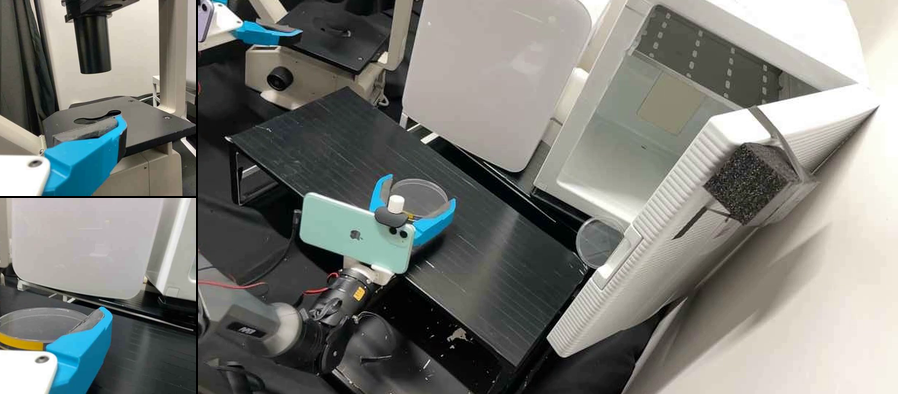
From the lens, the point at (x=187, y=232) is about 29.2cm away.
Relative to the camera, the point at (x=50, y=218) sits at a depth of 34.9cm.
Comparing the point at (x=189, y=349) with the point at (x=53, y=281), the object at greater depth is the point at (x=53, y=281).
The point at (x=27, y=248) lies at roughly 37.9cm from the camera.
When the point at (x=9, y=293) and the point at (x=151, y=277) are compared by camera distance, the farther is the point at (x=151, y=277).
The straight-line distance between the point at (x=53, y=281) and the point at (x=189, y=349) is 27.7cm.
